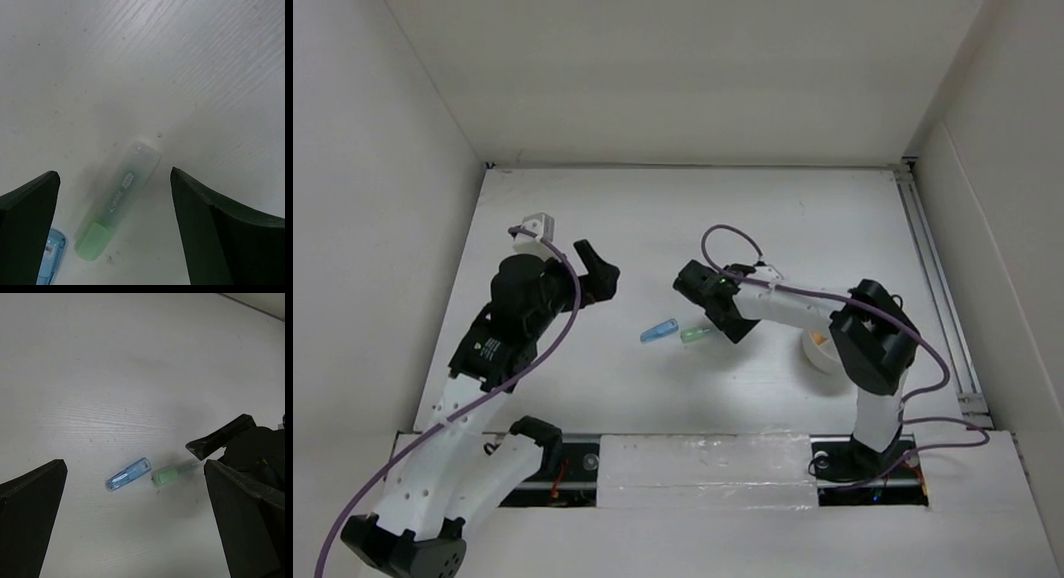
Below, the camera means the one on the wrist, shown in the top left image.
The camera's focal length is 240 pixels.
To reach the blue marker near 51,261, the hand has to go left.
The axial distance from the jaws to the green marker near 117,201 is 0.7 cm.
